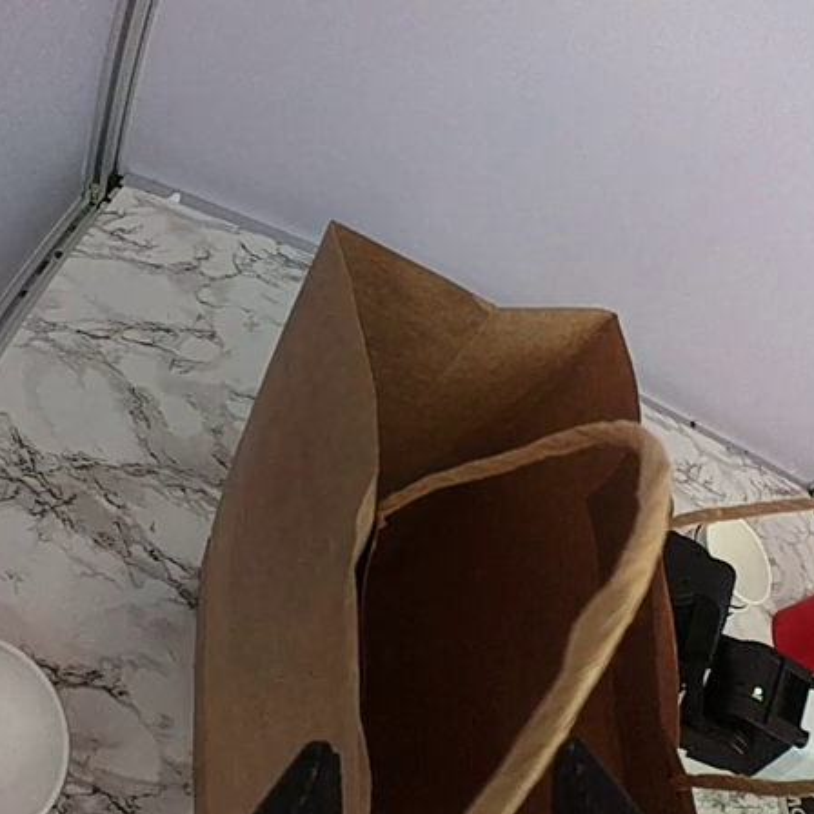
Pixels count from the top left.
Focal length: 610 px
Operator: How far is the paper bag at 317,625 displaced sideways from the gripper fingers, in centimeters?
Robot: left by 3.2 centimeters
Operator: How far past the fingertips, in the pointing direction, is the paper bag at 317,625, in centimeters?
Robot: roughly 5.5 centimeters
